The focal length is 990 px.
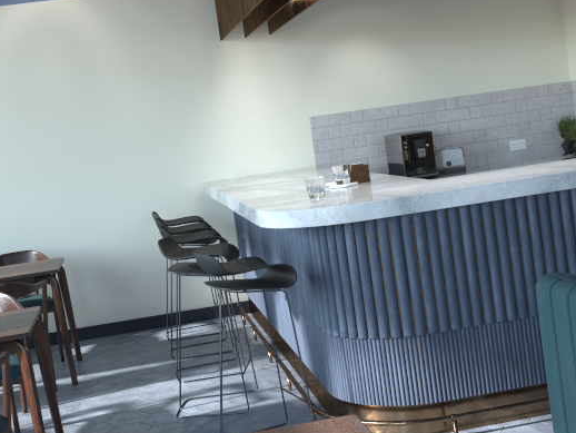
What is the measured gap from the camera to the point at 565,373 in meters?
2.85

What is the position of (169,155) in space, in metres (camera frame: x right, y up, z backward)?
(-0.94, 0.49, -7.82)

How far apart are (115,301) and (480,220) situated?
4.08m

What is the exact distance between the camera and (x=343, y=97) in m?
8.03

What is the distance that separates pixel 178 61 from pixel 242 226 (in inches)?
57.5

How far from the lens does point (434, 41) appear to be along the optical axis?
8.12m

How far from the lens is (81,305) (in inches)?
307

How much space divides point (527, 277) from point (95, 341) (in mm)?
4149

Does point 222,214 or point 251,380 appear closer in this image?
point 251,380

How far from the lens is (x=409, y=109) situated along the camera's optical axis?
26.7 ft

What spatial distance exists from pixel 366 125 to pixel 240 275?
5.24ft

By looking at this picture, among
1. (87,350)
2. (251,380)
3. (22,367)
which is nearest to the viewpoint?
(22,367)

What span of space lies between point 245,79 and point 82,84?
1.29 metres

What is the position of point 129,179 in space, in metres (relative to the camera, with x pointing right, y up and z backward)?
(-1.26, 0.29, -7.78)

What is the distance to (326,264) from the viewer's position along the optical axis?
4.65m

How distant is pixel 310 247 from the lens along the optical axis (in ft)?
15.6

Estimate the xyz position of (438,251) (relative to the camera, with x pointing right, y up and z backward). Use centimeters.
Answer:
(68, -15, -447)

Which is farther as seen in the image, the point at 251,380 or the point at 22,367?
the point at 251,380

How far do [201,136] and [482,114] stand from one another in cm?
235

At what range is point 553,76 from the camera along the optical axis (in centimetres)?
832

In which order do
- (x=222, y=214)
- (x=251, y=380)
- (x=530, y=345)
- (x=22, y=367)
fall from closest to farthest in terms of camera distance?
(x=22, y=367) < (x=530, y=345) < (x=251, y=380) < (x=222, y=214)

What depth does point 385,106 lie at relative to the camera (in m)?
8.09

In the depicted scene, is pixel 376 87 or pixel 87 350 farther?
pixel 376 87
